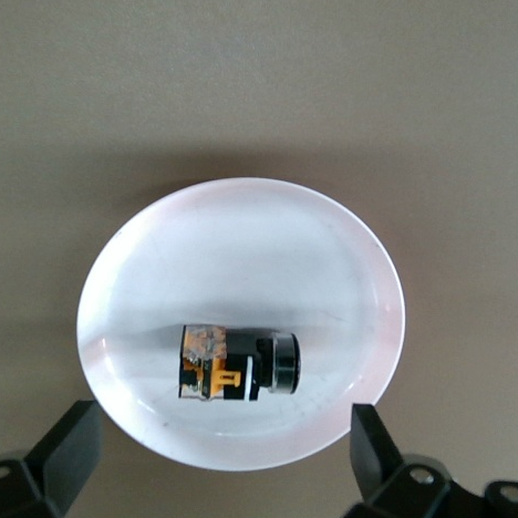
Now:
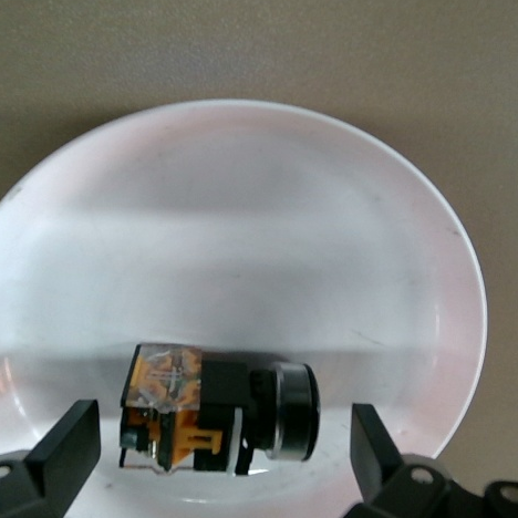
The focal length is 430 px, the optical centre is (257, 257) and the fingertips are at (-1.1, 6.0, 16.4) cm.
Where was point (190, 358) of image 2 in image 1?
[218, 331]
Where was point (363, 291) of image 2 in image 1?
[326, 285]
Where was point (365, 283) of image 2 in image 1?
[327, 280]
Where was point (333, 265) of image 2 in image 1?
[306, 269]
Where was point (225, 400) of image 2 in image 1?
[241, 352]
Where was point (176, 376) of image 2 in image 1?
[210, 341]
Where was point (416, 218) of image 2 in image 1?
[355, 239]
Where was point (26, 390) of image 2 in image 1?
[114, 356]
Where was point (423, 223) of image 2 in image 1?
[360, 242]
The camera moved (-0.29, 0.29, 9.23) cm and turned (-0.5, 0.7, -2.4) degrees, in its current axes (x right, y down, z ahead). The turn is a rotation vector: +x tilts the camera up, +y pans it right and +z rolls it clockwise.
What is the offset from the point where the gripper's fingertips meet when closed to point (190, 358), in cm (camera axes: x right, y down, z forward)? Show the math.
Match in image 1: (218, 331)
Lens distortion: small
With the camera's turn undone = (218, 331) rotated by (0.5, -0.7, 2.4) degrees = (210, 325)
Parallax in y = 325 - 358 = -33 px
Pixels from centre = 325 - 257 = 68 px
Depth = (focal length * move down - pixels from centre * move ahead) / parallax = (430 * 0.29 - 68 * 9.23) / (-33) = (124.7 - 627.64) / (-33) = -502.94 / (-33) = 15.2 cm
Right of the camera = (x - centre x) * depth / focal length = (190 - 257) * 15.2 / 430 = -2.4 cm
Down from the camera = (y - centre y) * depth / focal length = (358 - 257) * 15.2 / 430 = 3.6 cm
From the fingertips = (right, down, depth) - fingertips = (-2.4, 3.6, 15.2) - (-1.1, 6.0, 16.4) = (-1.3, -2.4, -1.2) cm
Between the fingers? no
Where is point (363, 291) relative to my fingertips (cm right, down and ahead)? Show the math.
Match in image 1: (326, 285)
Lens distortion: small
With the camera's turn undone = (326, 285) rotated by (0.5, -0.7, 2.4) degrees = (319, 284)
Parallax in x = 319 - 363 = -44 px
Pixels from centre = 319 - 257 = 62 px
Depth = (focal length * move right - pixels from centre * move ahead) / parallax = (430 * (-0.29) - 62 * 9.23) / (-44) = (-124.7 - 572.26) / (-44) = -696.96 / (-44) = 15.8 cm
Right of the camera = (x - centre x) * depth / focal length = (363 - 257) * 15.8 / 430 = 3.9 cm
Down from the camera = (y - centre y) * depth / focal length = (291 - 257) * 15.8 / 430 = 1.2 cm
From the fingertips = (right, down, depth) - fingertips = (3.9, 1.2, 15.8) - (-1.1, 6.0, 16.4) = (5.0, -4.8, -0.6) cm
Between the fingers? no
